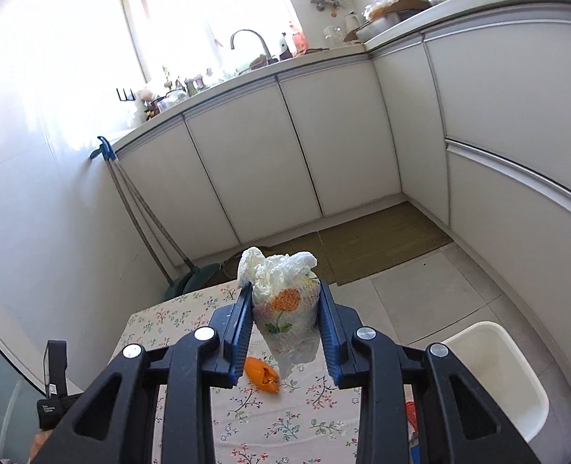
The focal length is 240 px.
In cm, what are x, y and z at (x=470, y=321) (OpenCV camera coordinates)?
(51.0, 25.0, 49.9)

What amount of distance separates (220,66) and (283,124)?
84.7 centimetres

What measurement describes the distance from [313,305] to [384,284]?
73.9 centimetres

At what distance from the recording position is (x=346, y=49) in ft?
2.400

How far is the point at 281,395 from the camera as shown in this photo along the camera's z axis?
12.06 inches

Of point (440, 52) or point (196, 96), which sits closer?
point (440, 52)

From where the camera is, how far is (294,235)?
45.59 inches

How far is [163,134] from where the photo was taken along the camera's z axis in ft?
2.840

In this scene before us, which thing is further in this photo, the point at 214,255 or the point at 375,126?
the point at 214,255

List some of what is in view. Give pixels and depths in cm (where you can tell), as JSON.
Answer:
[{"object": "white plastic bin", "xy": [501, 378]}, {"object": "orange peel", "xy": [262, 374], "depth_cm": 33.2}, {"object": "crumpled white paper wad", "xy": [285, 303], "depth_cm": 9.7}]

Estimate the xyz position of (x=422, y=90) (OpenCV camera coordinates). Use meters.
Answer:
(0.416, -0.430, 0.565)

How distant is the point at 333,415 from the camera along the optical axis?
0.835 ft

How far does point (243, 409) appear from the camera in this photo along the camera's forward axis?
29.8 cm

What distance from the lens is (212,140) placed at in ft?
2.945

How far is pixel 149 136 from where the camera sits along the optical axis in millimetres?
861

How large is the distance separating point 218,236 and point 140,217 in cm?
39.3

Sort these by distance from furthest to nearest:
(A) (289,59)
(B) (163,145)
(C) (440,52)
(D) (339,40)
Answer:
(D) (339,40) > (B) (163,145) > (A) (289,59) > (C) (440,52)

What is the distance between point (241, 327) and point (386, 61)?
3.111 feet
